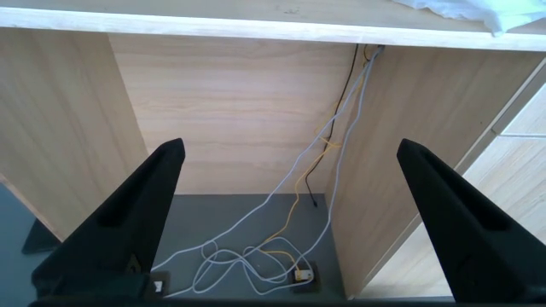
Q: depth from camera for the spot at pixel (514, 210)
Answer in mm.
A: 567
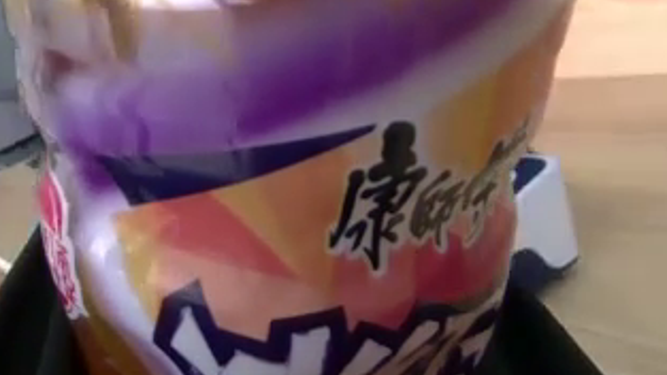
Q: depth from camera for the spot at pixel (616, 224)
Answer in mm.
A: 487
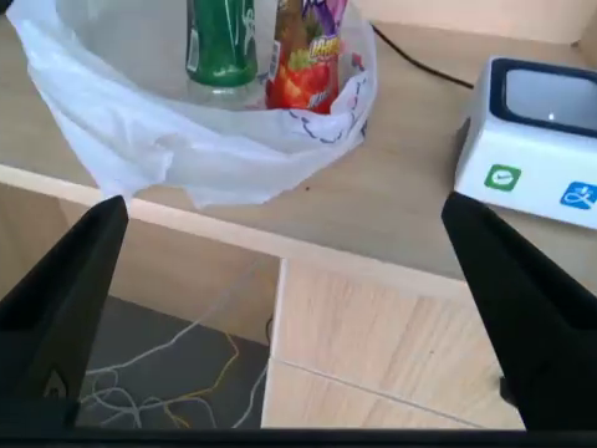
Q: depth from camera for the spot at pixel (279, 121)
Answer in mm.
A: 312
